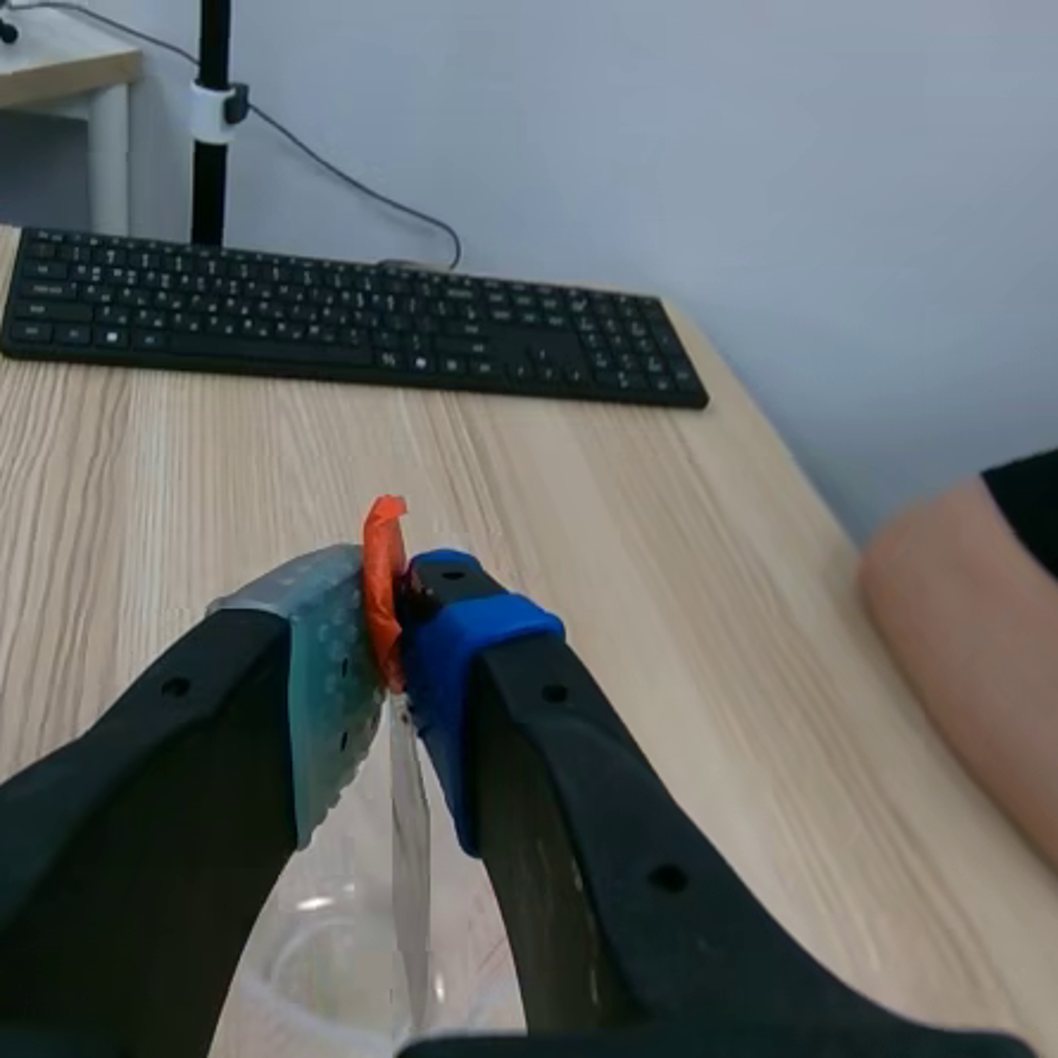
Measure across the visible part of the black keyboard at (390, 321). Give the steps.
Actual size ≈ 40.6 cm
Endpoints: (10, 292), (681, 344)
Size in the image = √((681 - 10)² + (344 - 292)²) = 673 px
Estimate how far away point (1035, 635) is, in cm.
40.5
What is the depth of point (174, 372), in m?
0.503
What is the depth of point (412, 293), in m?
0.584
